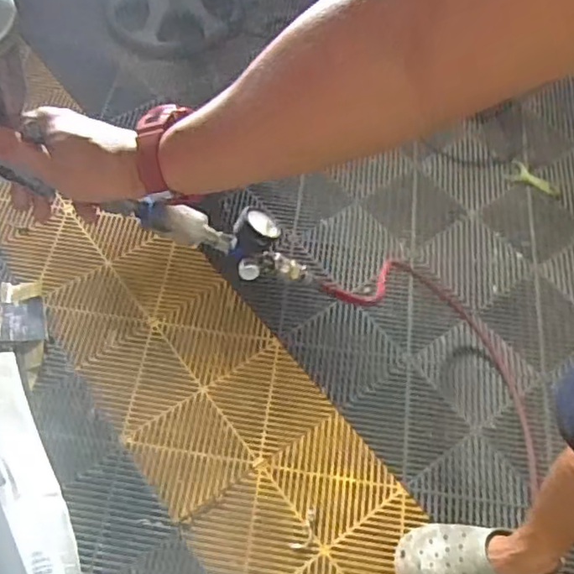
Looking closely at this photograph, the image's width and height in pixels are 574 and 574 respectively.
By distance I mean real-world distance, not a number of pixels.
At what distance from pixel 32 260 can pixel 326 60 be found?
3.966 feet

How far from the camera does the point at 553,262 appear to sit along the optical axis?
4.865 feet

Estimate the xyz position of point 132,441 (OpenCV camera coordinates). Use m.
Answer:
(-0.313, 0.313, 1.180)

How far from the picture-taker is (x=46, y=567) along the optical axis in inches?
31.80

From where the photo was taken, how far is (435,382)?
130.4cm

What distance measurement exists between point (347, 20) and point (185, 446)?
3.208ft

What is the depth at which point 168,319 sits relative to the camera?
53.15 inches

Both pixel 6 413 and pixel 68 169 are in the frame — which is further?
pixel 6 413

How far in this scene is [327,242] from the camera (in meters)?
1.479

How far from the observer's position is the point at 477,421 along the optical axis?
1.258m

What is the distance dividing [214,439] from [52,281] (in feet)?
1.781

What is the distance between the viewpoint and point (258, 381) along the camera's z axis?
1283 mm

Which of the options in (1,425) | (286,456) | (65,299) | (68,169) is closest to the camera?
(68,169)

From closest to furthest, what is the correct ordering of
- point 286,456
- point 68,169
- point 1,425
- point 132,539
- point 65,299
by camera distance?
1. point 68,169
2. point 1,425
3. point 132,539
4. point 286,456
5. point 65,299

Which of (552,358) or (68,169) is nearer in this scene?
(68,169)

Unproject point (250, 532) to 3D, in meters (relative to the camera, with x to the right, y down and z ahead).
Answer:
(-0.069, 0.466, 1.110)

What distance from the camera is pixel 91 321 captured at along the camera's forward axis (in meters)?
1.323

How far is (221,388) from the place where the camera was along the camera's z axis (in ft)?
4.158

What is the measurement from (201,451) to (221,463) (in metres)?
0.048

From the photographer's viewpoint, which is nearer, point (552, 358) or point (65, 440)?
point (65, 440)

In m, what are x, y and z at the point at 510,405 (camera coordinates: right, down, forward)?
(0.461, 0.249, 1.278)

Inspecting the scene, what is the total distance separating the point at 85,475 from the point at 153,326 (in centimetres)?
35.6

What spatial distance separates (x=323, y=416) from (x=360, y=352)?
0.577 ft
